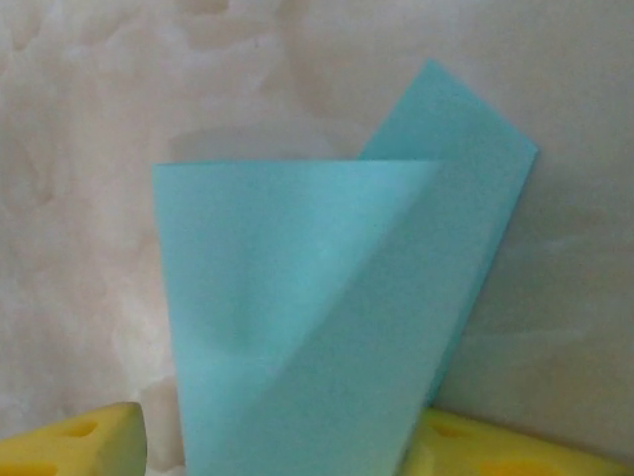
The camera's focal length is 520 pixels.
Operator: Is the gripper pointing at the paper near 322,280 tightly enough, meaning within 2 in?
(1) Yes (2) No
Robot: 1
